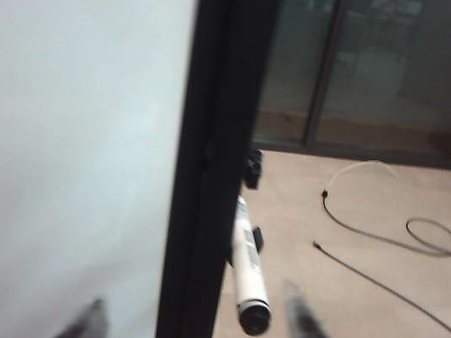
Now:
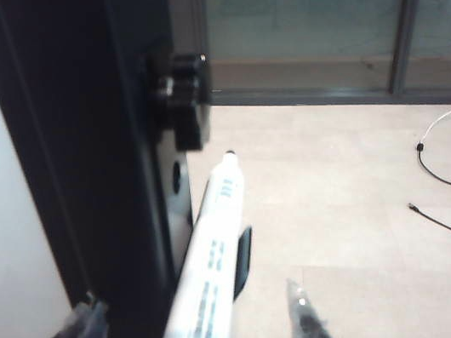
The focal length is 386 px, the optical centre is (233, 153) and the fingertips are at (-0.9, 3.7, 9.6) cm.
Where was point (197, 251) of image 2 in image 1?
[240, 233]
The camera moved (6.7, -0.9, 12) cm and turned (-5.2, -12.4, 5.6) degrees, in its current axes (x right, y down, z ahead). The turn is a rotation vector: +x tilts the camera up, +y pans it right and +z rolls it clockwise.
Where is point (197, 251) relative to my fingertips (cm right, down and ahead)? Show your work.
Match in image 1: (240, 233)
Lens distortion: small
Without the rotation = (240, 233) rotated by (5.2, 12.4, -5.6) degrees = (331, 194)
Parallax in x = 331 - 197 = 134 px
Pixels from centre = 331 - 233 = 98 px
Depth = (focal length * move right - pixels from centre * move ahead) / parallax = (386 * 6.7 - 98 * 12) / 134 = (2586.2 - 1176) / 134 = 1410.2 / 134 = 10.5 cm
Right of the camera = (x - centre x) * depth / focal length = (197 - 233) * 10.5 / 386 = -1.0 cm
Down from the camera = (y - centre y) * depth / focal length = (251 - 153) * 10.5 / 386 = 2.7 cm
From the fingertips = (right, down, depth) - fingertips = (-1.0, 2.7, 10.5) - (-0.9, 3.7, 9.6) = (-0.1, -1.0, 0.9) cm
Between the fingers? maybe
